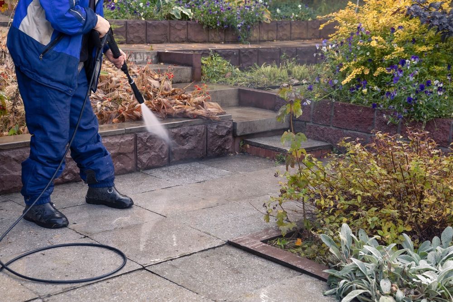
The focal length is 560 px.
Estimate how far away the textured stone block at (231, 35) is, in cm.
921.9
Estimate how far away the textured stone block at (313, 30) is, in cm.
1103.1
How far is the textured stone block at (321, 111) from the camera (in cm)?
596.9
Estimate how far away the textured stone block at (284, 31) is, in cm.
1044.5
